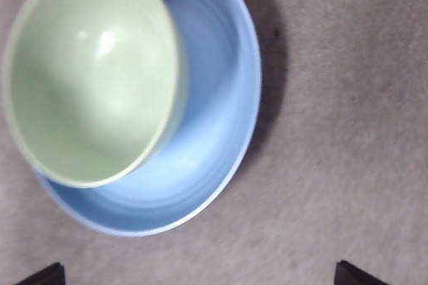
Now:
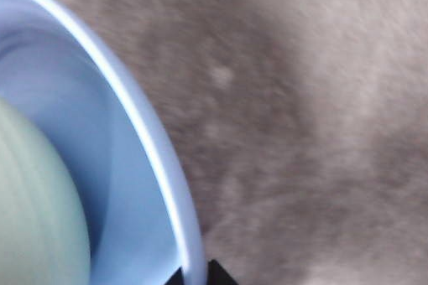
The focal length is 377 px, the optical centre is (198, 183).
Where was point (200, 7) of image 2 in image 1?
out of view
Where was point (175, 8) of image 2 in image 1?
out of view
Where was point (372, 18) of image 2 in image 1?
out of view
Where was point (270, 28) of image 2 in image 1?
out of view
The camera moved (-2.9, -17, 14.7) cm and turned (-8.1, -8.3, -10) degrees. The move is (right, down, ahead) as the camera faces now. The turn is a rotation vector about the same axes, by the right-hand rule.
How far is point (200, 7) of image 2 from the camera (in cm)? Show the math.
Same point in image 1: out of view, so can't triangulate
Estimated depth ~ 13.7 cm
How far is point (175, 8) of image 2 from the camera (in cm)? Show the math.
Same point in image 1: out of view, so can't triangulate
Estimated depth ~ 14.3 cm
